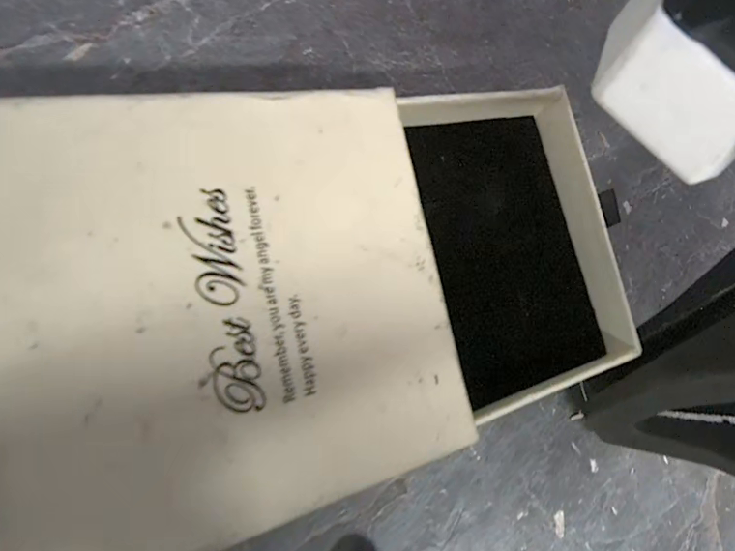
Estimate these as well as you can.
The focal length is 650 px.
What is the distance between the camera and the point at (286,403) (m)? 0.135 m.
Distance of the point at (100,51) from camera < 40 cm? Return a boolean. True
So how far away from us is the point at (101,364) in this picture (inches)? 5.0 in.
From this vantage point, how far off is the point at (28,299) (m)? 0.127 m.
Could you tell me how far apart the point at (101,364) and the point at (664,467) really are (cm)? 16.2 cm.
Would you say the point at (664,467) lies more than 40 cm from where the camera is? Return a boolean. False
